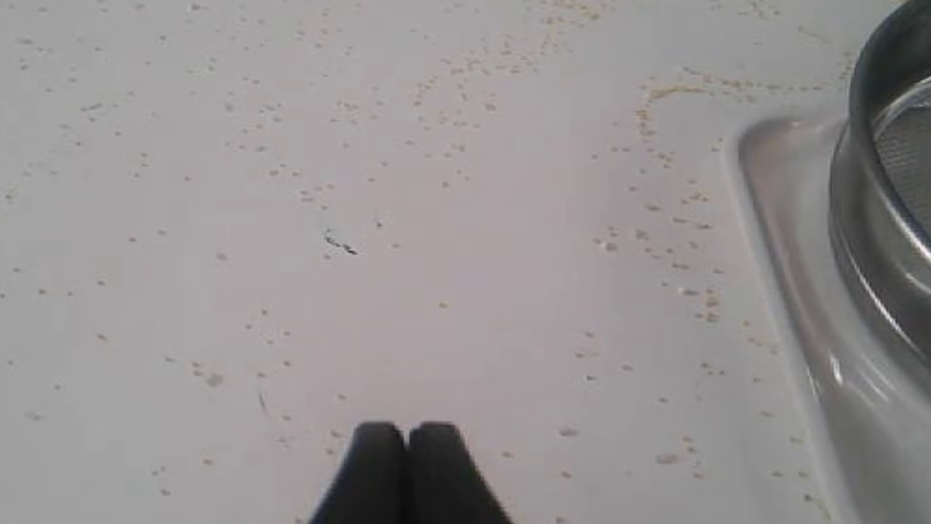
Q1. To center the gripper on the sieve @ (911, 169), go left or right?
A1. I'm going with right.

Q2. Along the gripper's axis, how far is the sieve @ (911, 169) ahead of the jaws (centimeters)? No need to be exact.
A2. Estimated 22 cm.

